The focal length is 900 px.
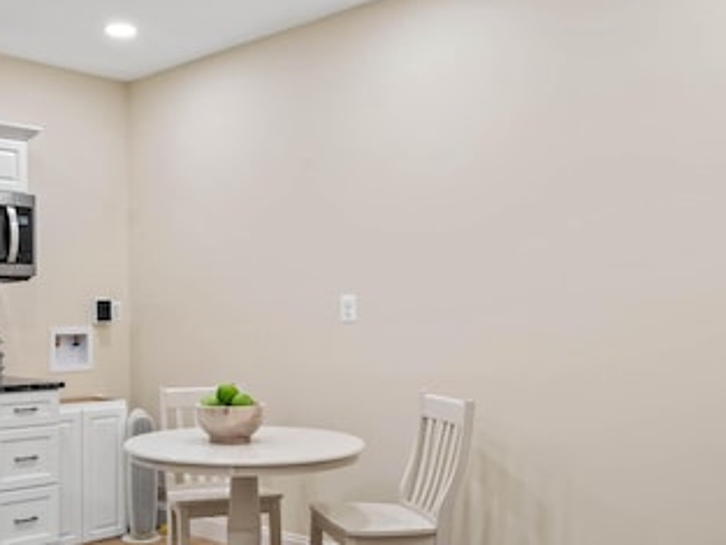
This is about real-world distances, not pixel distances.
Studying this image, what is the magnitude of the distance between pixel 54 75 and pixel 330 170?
1.83 metres

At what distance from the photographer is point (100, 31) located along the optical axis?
4.40m

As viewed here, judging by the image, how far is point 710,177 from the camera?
3230 millimetres

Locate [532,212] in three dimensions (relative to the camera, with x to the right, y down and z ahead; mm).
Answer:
(643, -232, 3643)

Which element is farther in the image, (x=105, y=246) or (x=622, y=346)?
(x=105, y=246)

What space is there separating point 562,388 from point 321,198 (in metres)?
1.48

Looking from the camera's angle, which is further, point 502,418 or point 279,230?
point 279,230

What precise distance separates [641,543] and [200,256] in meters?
2.66

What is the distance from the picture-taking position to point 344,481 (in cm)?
425

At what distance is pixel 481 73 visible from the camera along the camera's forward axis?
3811mm

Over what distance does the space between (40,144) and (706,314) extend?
3.47m

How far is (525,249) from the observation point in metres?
3.66

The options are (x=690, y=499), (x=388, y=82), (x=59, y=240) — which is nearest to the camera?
(x=690, y=499)

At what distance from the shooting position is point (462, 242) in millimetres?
3845

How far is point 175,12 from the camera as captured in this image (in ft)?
13.8

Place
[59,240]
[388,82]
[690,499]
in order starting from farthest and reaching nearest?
[59,240] → [388,82] → [690,499]

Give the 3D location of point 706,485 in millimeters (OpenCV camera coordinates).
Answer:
(1135, 719, 3204)

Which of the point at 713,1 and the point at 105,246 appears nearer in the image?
the point at 713,1

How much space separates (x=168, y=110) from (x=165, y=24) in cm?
83

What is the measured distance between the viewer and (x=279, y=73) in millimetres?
4570

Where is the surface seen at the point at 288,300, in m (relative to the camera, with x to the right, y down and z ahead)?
(-0.38, 0.14, 4.50)

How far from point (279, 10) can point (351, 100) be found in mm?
548

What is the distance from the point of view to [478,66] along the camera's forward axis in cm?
382
